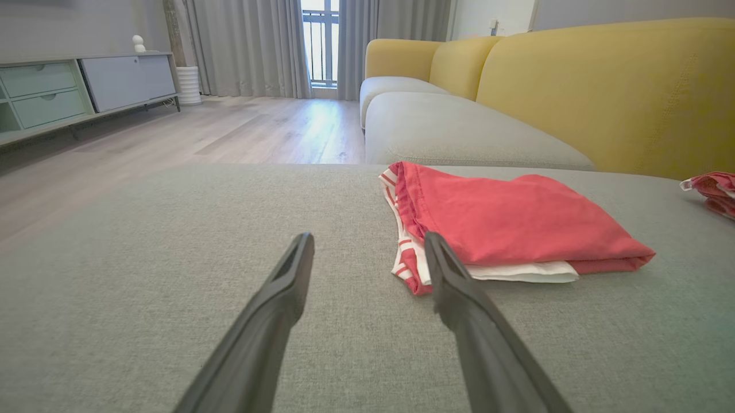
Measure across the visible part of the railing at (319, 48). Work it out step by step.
True size ≈ 38.8 cm
Opposite edges: (306, 48), (337, 48)
Size in pixels = 337 - 306 = 31 px
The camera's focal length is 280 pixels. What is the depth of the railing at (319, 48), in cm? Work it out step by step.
Distance from the camera = focal length · true size / size in pixels = 280 · 38.8 / 31 = 350.5 cm
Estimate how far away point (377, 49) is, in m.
2.518
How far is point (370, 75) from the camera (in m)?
2.645
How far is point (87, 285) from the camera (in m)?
0.213
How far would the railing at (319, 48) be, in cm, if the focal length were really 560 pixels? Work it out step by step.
Distance from the camera = focal length · true size / size in pixels = 560 · 38.8 / 31 = 700.9 cm
